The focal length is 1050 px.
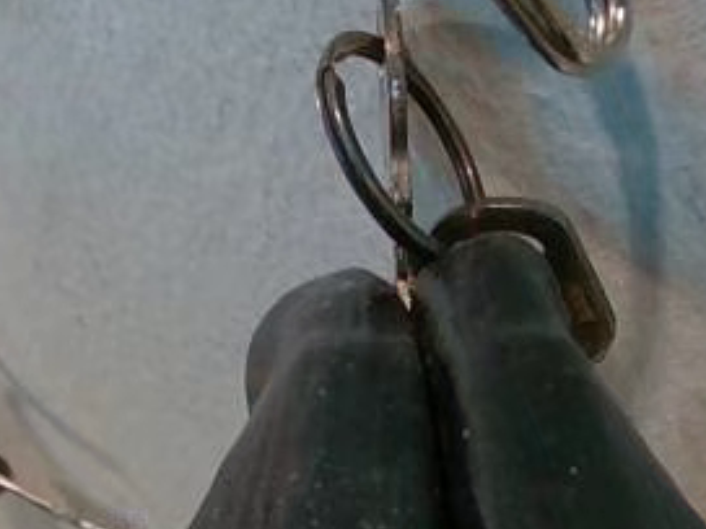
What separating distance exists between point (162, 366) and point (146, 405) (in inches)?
0.82

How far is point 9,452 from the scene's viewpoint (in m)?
0.320

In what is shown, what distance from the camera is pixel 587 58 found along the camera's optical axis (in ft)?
0.309

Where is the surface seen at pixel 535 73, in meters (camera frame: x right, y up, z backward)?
(0.020, 0.021, -0.116)

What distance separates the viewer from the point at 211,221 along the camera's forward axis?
0.178 m

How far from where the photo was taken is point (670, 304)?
12.0cm

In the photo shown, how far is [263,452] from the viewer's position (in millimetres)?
69

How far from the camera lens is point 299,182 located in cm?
15.5

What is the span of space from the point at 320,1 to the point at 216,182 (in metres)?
0.046

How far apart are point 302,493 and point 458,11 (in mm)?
72

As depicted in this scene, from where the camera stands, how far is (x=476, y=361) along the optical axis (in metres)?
0.078

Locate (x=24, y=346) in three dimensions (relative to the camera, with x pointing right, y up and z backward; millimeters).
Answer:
(-86, -22, -270)

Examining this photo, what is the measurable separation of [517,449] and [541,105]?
61mm

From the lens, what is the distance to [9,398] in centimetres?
29.7

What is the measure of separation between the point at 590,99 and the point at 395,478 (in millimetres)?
61

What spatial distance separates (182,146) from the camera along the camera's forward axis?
172 mm

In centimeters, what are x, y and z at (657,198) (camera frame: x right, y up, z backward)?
(3.3, 0.7, -11.4)

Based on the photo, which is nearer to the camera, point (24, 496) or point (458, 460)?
point (458, 460)

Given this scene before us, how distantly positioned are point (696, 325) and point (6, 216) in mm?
169
